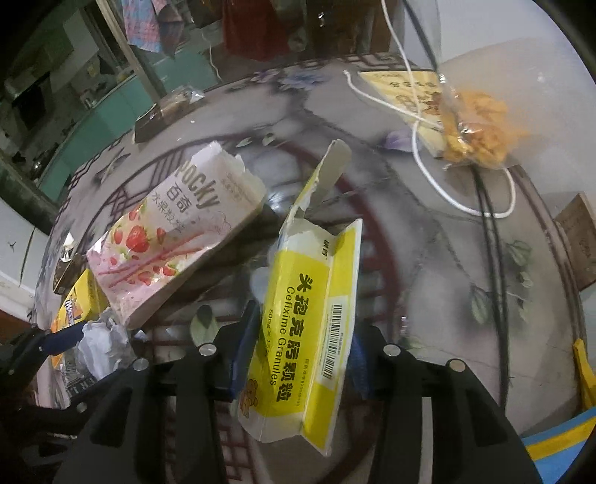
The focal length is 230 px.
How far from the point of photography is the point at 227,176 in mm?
130

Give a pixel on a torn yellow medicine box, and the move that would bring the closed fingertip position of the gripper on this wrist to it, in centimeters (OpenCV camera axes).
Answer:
[309, 317], offset (0.4, -0.5, -2.1)

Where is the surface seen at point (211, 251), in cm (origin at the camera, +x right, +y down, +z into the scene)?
(-6.0, 0.1, 14.8)

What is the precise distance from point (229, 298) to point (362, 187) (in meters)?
0.136

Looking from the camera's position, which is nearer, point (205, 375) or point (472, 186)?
point (205, 375)

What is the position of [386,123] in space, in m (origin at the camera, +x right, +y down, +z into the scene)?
(0.096, -0.141, 0.212)

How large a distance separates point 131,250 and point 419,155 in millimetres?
261

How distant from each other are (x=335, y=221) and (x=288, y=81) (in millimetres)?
287

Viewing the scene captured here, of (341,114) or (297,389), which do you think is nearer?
(297,389)

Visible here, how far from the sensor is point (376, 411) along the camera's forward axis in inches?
4.30

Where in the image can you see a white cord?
(428, 175)

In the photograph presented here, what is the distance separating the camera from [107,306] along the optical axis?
5.94 inches

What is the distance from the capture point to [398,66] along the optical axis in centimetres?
28.1

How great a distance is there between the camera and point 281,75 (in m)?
0.315

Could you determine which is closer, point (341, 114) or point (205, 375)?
point (205, 375)

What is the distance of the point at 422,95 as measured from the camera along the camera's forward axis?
22.4 cm

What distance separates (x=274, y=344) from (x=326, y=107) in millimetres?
267

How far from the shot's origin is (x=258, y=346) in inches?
4.01

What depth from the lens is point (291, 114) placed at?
0.245 m
